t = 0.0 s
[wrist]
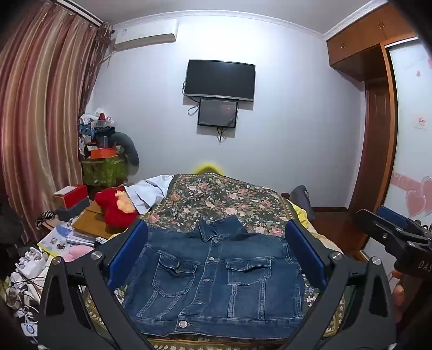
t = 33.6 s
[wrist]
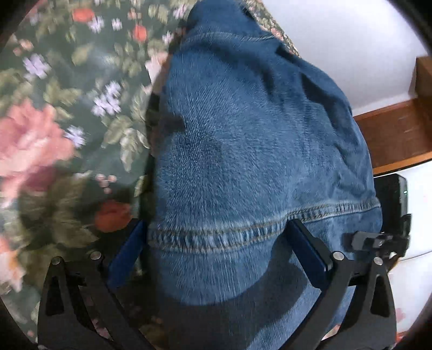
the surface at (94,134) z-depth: 8.8 centimeters
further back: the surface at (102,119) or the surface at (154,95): the surface at (154,95)
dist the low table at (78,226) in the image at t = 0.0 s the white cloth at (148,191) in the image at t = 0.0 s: 46.4 centimeters
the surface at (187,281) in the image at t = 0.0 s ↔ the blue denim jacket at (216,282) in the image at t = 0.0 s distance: 9.7 centimeters
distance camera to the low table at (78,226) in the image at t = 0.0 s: 57.4 centimeters
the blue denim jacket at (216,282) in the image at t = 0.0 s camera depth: 38.5 centimeters
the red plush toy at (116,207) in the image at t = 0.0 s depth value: 67.1 centimeters
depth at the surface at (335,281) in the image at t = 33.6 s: 4.8 centimeters
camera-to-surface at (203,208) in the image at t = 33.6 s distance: 8.5 centimeters
